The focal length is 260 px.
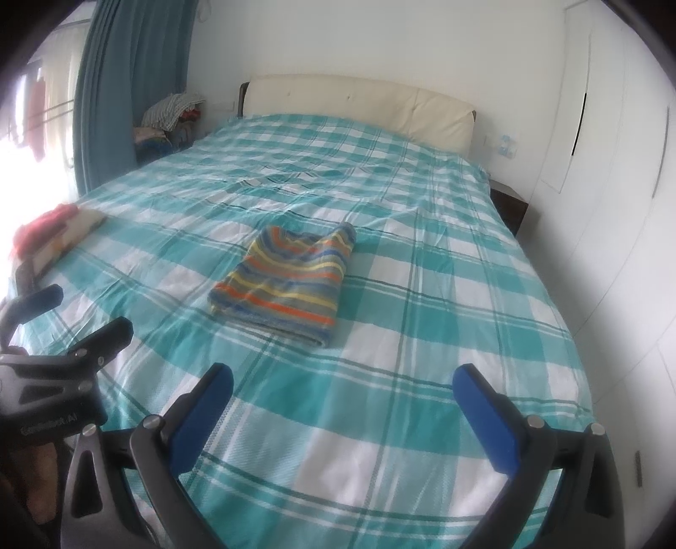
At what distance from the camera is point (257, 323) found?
0.35 m

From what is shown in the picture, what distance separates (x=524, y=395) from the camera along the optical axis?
0.954 ft

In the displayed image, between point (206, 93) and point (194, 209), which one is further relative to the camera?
point (206, 93)

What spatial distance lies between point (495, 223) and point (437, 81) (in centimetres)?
129.5

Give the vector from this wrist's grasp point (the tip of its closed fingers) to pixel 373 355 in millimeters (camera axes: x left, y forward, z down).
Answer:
(-40, 208, 53)

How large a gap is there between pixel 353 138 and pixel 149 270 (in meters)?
1.33

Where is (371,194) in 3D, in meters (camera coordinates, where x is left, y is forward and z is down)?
(-0.095, 0.809, -0.310)

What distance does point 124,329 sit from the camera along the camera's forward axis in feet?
0.37

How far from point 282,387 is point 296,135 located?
4.922 ft

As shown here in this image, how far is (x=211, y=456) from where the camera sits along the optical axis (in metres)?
0.20

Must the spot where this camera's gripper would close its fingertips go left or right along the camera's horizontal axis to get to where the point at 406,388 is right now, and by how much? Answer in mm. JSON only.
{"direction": "right", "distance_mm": 80}

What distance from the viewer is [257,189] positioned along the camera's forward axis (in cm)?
74.5

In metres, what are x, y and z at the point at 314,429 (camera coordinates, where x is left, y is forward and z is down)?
(0.030, 0.250, 0.152)

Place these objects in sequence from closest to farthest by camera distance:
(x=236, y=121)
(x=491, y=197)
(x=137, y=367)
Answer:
(x=137, y=367) → (x=491, y=197) → (x=236, y=121)

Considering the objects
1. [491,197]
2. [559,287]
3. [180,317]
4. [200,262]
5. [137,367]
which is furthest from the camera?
[491,197]

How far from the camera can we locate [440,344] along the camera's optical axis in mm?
362

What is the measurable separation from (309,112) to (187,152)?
2.748 ft

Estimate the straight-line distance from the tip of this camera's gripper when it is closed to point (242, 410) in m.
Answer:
0.19

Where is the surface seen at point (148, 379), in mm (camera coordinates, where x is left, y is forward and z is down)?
(253, 253, 119)

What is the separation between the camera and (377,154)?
1.26 metres

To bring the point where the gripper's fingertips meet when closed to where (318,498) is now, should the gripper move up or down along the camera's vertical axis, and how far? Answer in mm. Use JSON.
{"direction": "down", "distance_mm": 169}

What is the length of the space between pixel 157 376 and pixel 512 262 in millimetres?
755

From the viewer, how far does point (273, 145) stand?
4.230 ft

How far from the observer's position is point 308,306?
1.201ft

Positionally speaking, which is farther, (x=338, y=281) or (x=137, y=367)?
(x=338, y=281)

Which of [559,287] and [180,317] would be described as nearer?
[180,317]

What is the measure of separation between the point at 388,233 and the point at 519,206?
4.391ft
